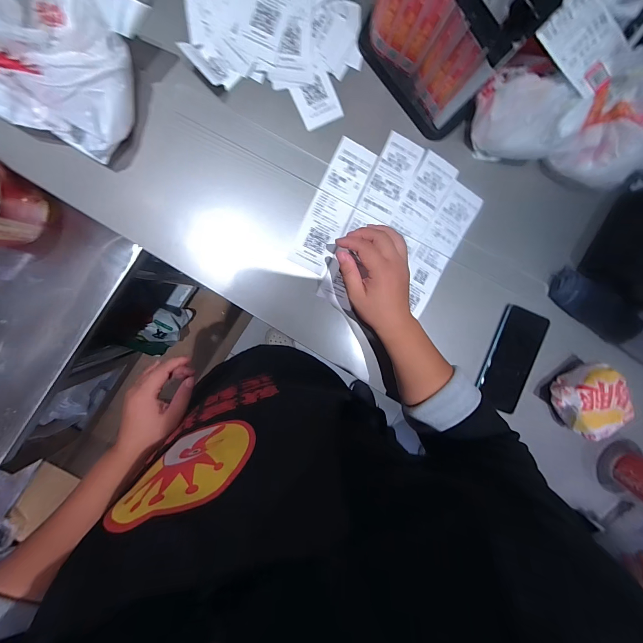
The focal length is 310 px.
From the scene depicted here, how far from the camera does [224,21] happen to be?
0.372 metres

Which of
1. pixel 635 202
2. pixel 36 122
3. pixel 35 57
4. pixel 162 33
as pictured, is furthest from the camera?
pixel 635 202

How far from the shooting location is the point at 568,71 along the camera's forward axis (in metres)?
0.338

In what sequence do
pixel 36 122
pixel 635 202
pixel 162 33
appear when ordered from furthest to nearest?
pixel 635 202, pixel 162 33, pixel 36 122

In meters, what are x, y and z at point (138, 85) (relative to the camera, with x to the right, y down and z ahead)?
(-0.229, -0.296, 0.385)

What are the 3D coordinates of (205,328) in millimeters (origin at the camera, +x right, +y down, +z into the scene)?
(-449, 24, 1203)

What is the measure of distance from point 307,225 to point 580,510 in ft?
2.137

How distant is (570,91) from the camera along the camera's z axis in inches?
13.65

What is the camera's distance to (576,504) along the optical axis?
53.7 cm

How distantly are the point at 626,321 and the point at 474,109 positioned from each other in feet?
1.346

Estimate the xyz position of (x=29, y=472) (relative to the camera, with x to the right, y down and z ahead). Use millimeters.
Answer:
(-793, 409, 861)

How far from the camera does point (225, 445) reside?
0.264 metres

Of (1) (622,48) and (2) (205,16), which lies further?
(2) (205,16)

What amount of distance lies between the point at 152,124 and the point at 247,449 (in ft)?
1.339

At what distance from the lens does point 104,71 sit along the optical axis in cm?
32.5

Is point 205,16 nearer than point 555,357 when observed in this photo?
Yes

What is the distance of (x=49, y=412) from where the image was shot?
0.909 meters

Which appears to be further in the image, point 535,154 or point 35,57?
point 535,154

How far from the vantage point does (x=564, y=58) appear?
33.3cm

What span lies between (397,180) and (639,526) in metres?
0.688

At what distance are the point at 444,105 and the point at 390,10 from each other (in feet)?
0.384

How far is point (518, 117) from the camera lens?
379 millimetres

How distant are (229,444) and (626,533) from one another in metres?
0.681
